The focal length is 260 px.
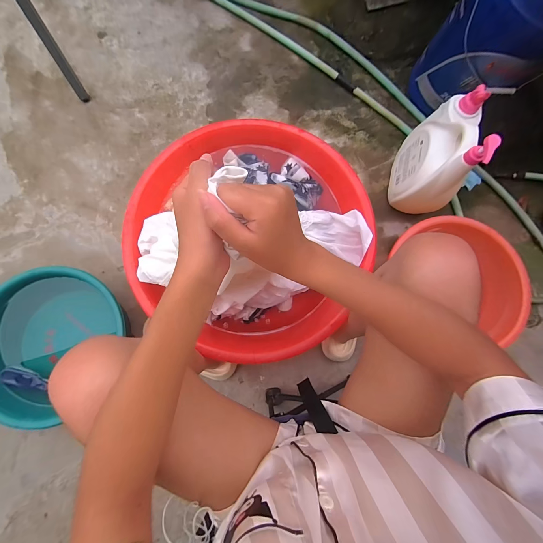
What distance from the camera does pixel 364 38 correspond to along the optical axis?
2.808 feet

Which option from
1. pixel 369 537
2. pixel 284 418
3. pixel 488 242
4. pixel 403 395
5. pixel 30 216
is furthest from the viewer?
pixel 30 216

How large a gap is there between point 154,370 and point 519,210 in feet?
3.530

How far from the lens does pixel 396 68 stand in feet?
2.877

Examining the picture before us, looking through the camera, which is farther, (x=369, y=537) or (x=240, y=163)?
(x=240, y=163)

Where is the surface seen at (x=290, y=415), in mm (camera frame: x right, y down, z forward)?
(36, 279, 493)

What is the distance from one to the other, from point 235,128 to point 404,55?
0.677 m

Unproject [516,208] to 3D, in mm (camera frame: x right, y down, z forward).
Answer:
(763, -196, 794)

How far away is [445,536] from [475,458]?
70mm

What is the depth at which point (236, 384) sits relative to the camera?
702 mm

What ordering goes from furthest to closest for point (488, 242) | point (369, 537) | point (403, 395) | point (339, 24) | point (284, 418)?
point (339, 24)
point (488, 242)
point (284, 418)
point (403, 395)
point (369, 537)

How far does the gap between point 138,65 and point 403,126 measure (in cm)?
90.6

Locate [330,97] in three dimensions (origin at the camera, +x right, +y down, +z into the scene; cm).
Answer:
(19.7, -58.5, 85.7)

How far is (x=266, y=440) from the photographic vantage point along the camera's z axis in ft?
1.282

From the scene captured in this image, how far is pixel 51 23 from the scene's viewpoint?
33.98 inches

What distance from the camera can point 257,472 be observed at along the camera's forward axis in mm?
347

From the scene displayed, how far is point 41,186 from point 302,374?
3.172 feet

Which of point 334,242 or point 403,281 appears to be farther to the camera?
point 334,242

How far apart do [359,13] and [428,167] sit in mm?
637

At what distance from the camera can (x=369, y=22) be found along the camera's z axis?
87.5 cm

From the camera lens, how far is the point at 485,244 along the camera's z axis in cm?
68.0

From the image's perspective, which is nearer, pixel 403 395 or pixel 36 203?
pixel 403 395

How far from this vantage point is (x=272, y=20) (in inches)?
34.35
